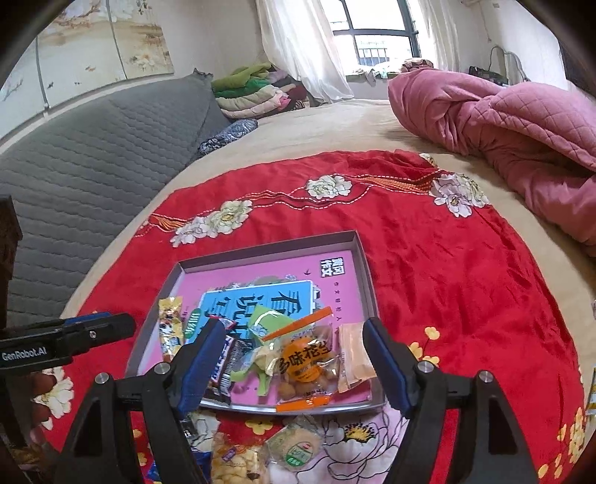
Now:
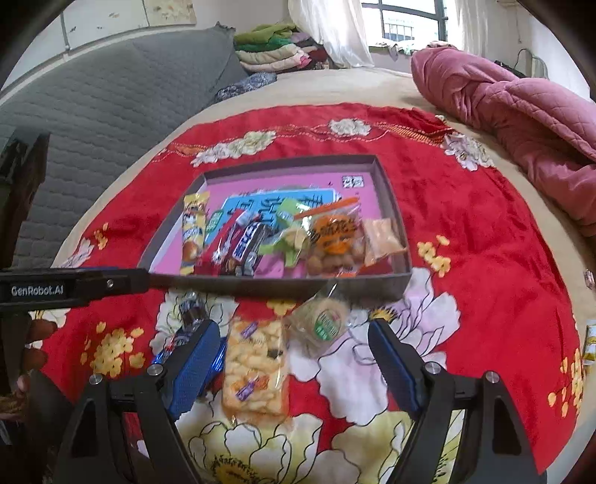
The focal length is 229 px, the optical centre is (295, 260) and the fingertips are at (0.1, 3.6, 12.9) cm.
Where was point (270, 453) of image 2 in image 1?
out of view
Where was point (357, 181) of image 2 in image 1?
[337, 267]
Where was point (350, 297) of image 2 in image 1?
[327, 415]
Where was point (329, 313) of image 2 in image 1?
[300, 446]
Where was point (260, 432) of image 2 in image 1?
out of view
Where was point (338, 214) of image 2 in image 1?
[308, 334]
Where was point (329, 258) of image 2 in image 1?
[301, 385]
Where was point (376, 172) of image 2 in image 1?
[357, 252]
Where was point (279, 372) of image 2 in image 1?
out of view
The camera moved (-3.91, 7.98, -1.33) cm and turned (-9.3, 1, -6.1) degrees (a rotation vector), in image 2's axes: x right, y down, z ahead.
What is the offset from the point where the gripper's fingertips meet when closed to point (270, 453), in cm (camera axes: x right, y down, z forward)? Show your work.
Match in image 1: out of view, so can't triangulate
Depth ≈ 12.3 cm
Right of the camera ≈ -1.8 cm
Down from the camera ≈ 14.2 cm
Offset = (right, down, depth) - fingertips = (-1.8, 14.2, 12.3) - (0.1, 3.6, 12.9) = (-1.9, 10.6, -0.6) cm
Between the fingers? no
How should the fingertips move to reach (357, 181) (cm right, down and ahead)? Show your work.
Match in image 1: (337, 267)
Lens distortion: too large to triangulate
Depth ≈ 31.1 cm
Right of the camera ≈ 9.0 cm
Down from the camera ≈ -11.4 cm
Offset = (right, down, depth) - fingertips = (9.0, -11.4, 31.1) - (0.1, 3.6, 12.9) = (8.9, -15.0, 18.2) cm
Between the fingers? no
